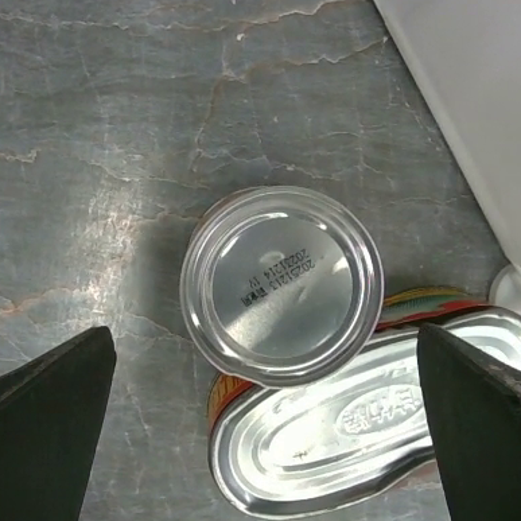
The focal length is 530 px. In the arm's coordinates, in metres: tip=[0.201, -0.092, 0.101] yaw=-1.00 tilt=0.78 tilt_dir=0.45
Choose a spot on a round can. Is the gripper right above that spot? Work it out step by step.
Round can: at (283, 287)
Where the gripper would land: (256, 327)
Offset right in the picture ≈ 0.009 m
Offset up in the picture ≈ 0.013 m
Picture right, in the arm's axes = (cos(yaw), sin(yaw)) = (cos(-1.00), sin(-1.00)) = (0.540, -0.841)
Picture up, in the arm's axes = (-sin(yaw), cos(yaw)) = (0.841, 0.540)
Move = offset right × picture right + offset up × picture up = 0.009 × (0.540, -0.841) + 0.013 × (0.841, 0.540) = (0.016, -0.001) m
Goal = tip + move = (0.201, -0.092) + (0.016, -0.001) = (0.217, -0.093) m
Distance to move = √(0.016² + (-0.001)²) = 0.016 m
Lined up (within 0.02 m)? 0.016 < 0.02, so yes
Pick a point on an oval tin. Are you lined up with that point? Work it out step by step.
Oval tin: at (370, 422)
Where the gripper would land: (256, 327)
Offset right in the picture ≈ 0.049 m
Offset up in the picture ≈ -0.047 m
Picture right, in the arm's axes = (cos(yaw), sin(yaw)) = (cos(-1.00), sin(-1.00)) = (0.540, -0.841)
Picture up, in the arm's axes = (-sin(yaw), cos(yaw)) = (0.841, 0.540)
Move = offset right × picture right + offset up × picture up = 0.049 × (0.540, -0.841) + (-0.047) × (0.841, 0.540) = (-0.013, -0.067) m
Goal = tip + move = (0.201, -0.092) + (-0.013, -0.067) = (0.188, -0.159) m
Distance to move = √((-0.013)² + (-0.067)²) = 0.068 m
Lined up (within 0.02 m)? 0.068 ≥ 0.02, so no
